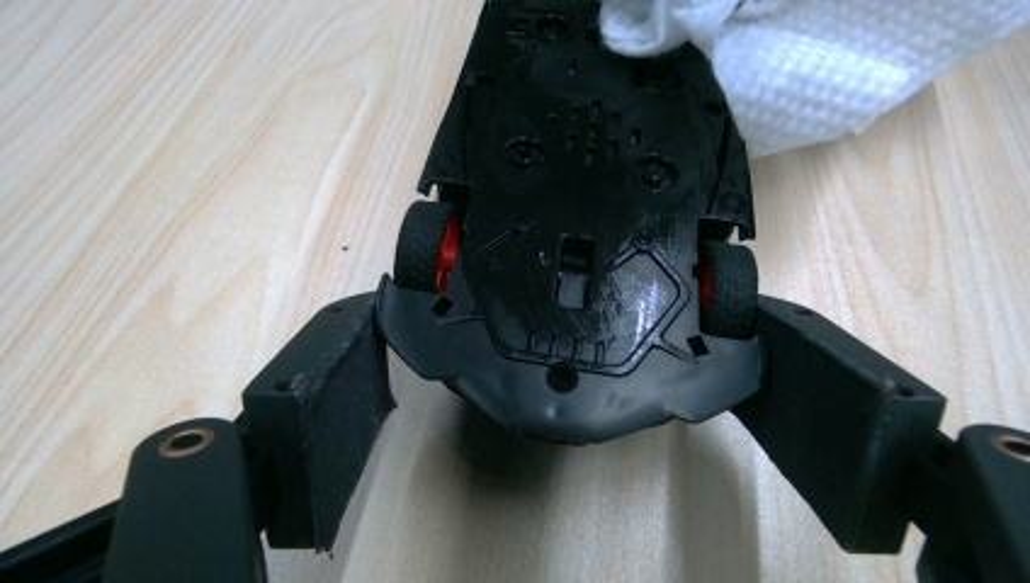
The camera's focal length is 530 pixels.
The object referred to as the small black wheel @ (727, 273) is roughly 15 millimeters long.
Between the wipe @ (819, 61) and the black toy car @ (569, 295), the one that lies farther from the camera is the wipe.
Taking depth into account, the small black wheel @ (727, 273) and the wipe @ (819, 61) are 73 millimeters apart.
